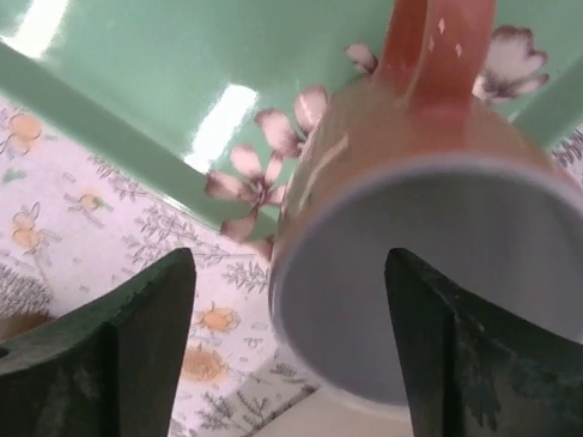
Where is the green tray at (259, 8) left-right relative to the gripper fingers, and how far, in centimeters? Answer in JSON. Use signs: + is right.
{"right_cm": -1.1}
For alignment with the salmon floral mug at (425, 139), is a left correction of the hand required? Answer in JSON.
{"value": false}
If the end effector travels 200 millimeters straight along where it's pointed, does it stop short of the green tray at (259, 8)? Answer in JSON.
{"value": false}
